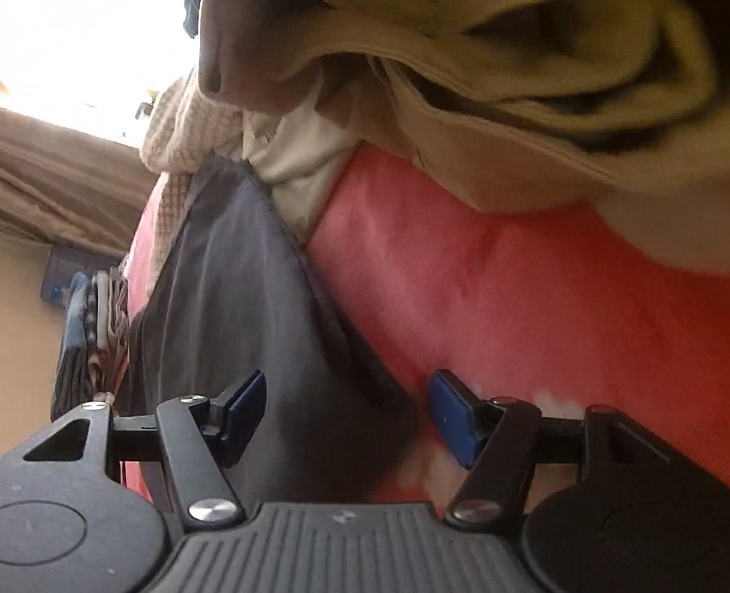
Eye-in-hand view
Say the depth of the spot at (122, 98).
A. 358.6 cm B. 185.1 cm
B.

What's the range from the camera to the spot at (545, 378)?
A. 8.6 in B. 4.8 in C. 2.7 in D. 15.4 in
B.

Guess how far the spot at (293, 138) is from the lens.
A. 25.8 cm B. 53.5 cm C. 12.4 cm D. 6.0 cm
A.

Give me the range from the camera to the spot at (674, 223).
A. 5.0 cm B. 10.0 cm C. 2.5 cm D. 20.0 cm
B.

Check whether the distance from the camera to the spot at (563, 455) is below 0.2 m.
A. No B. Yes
B.

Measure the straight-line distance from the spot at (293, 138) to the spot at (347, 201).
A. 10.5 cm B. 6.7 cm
B.

